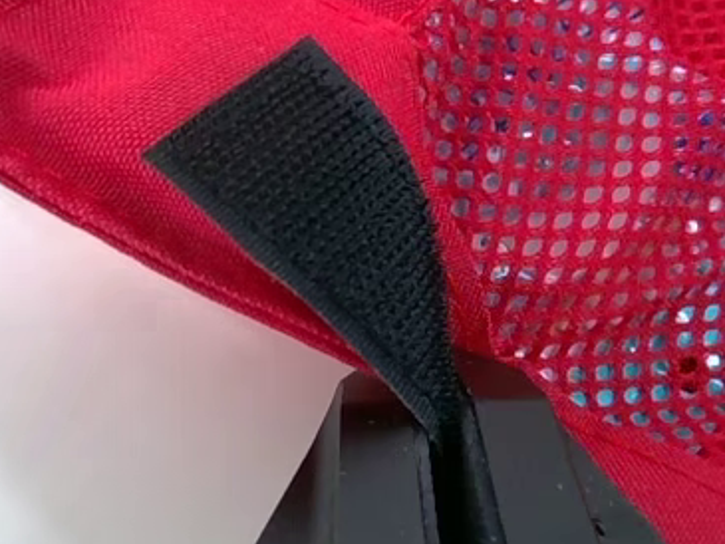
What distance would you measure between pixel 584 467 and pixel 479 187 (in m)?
0.05

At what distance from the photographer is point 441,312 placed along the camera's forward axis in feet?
0.26

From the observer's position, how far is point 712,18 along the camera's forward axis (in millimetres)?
134

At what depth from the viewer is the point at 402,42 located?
0.12 metres

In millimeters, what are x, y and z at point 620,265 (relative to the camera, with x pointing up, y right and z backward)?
(1, 38, -117)

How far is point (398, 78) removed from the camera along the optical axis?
0.11 m

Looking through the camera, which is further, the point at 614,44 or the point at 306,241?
the point at 614,44

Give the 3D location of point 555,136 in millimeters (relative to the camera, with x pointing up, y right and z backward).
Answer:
(20, 29, -118)

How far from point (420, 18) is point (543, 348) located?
51mm

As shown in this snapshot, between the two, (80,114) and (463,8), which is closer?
(80,114)

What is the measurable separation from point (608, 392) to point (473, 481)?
5.4cm

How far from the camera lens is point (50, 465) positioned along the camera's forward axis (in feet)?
0.34

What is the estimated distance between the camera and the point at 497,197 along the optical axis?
11.4cm

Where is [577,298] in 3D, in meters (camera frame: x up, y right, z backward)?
(-0.004, 0.031, -0.113)

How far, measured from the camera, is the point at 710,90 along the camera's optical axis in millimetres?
129

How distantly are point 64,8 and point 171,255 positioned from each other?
0.03 meters

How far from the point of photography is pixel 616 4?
12.6cm

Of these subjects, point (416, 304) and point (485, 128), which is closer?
point (416, 304)

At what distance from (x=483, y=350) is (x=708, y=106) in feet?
0.19

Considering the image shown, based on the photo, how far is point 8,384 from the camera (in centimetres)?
10.3
